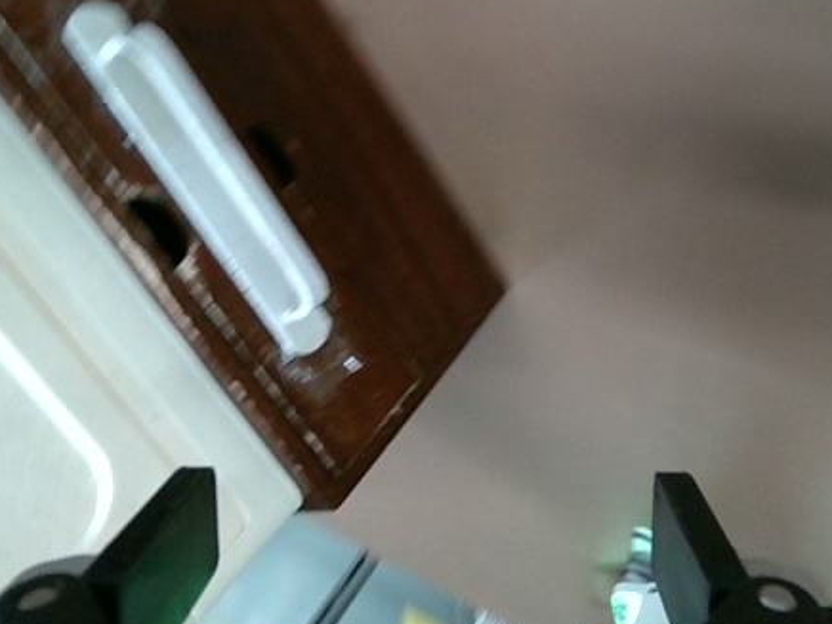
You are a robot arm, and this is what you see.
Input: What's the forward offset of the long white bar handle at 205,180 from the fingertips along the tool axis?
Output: Looks like 22.2 cm.
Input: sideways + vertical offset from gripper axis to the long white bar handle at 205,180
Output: Go 12.9 cm to the left and 2.9 cm up.
